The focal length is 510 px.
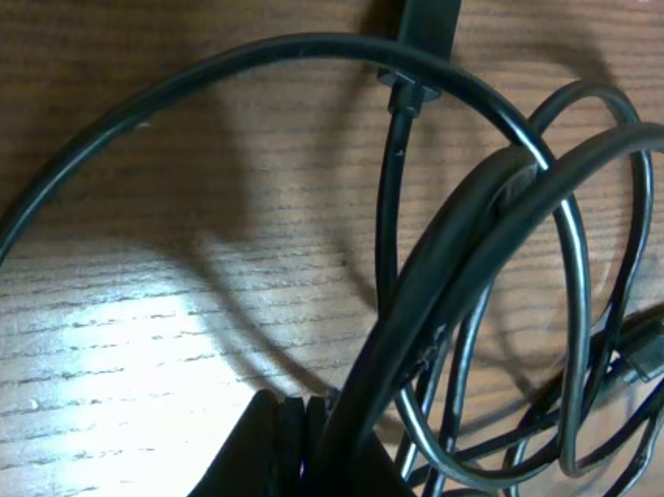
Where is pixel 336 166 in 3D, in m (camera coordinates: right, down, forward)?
(0.001, -0.020, 0.125)

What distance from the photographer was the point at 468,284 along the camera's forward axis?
0.259 ft

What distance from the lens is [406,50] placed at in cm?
11.2

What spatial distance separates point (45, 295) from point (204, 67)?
0.060m

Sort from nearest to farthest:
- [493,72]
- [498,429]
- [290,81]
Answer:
[290,81]
[493,72]
[498,429]

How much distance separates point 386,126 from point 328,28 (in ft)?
0.091

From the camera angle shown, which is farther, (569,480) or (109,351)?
(569,480)

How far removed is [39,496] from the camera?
0.120m

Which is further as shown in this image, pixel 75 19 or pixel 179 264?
pixel 179 264

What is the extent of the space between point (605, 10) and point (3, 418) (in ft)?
0.617

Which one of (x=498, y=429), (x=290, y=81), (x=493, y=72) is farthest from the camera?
(x=498, y=429)

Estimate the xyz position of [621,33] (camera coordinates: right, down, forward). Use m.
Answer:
(0.084, -0.063, 0.150)

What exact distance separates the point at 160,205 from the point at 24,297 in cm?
3.5

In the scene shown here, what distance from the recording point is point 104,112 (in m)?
0.099

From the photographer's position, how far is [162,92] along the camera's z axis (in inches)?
3.99

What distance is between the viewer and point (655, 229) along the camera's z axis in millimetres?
187

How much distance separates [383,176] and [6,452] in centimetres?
11.0

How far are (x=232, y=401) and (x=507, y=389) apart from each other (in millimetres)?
99

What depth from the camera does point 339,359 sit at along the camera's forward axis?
0.145 m

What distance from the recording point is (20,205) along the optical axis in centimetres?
9.7

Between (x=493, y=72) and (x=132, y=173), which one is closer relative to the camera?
(x=132, y=173)

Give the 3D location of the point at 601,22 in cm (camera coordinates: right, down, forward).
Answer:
(7.6, -6.4, 14.5)

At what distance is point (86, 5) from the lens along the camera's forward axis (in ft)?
0.301
